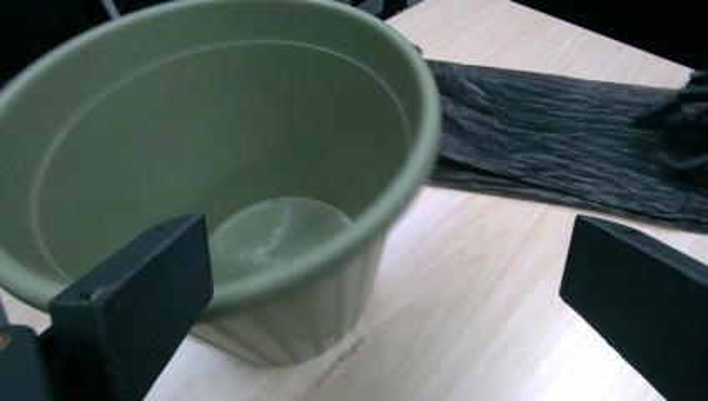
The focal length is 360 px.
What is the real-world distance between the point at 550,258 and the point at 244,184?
0.294 m

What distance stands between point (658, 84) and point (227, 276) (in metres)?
0.589

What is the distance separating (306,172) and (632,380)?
31.2 centimetres

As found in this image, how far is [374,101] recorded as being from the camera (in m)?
0.241

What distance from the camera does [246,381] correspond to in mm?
281

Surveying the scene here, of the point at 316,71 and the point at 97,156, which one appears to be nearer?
the point at 97,156

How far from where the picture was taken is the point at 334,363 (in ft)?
0.946

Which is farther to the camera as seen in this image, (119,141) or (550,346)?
(550,346)

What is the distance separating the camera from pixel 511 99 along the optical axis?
46.9cm

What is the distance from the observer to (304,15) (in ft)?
0.793

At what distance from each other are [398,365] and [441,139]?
0.256m

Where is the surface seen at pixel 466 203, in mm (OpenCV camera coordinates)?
(119, 4, 376)

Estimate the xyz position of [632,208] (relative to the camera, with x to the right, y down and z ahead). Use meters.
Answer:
(0.285, 0.009, 0.365)

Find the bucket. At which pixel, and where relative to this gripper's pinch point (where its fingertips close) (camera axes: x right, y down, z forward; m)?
(209,141), offset (-0.125, -0.054, 0.178)

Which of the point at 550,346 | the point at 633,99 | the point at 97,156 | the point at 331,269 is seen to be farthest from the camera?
the point at 633,99

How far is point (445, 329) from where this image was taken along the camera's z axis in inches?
11.88

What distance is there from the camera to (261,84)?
10.88 inches

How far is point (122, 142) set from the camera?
239 mm
